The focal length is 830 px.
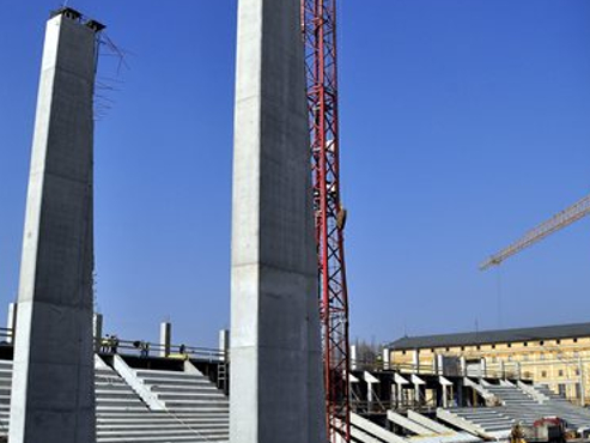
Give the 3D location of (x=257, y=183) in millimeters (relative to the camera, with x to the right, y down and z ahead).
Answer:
(-455, -464, 10224)

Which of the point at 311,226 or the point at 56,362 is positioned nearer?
the point at 311,226

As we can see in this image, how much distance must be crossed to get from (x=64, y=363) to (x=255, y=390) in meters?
4.81

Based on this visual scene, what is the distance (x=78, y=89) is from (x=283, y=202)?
5.68 meters

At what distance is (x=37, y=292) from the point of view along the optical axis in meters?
13.2

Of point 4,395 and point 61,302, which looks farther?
point 4,395

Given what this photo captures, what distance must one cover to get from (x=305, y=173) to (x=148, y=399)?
17747 mm

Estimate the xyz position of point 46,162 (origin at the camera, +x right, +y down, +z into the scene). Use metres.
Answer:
(-4.05, -0.97, 13.67)

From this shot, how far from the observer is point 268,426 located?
9.98 metres

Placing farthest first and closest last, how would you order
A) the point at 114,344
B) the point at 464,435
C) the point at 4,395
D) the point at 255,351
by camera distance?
the point at 464,435 → the point at 114,344 → the point at 4,395 → the point at 255,351

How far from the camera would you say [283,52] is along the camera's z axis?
11.1m

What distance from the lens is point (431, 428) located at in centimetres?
3713

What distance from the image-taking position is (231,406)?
401 inches

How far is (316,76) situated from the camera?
32.7 metres

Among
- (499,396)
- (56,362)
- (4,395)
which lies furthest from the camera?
(499,396)

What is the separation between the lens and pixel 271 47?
10.9m

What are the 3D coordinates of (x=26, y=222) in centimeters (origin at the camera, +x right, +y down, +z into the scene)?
(-438, 1, 1372)

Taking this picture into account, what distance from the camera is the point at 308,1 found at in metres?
33.6

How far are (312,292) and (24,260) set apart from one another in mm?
5244

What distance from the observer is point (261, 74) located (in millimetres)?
10560

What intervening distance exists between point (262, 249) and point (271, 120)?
1.70 metres

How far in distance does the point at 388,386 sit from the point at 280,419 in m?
35.1

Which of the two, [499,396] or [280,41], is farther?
[499,396]
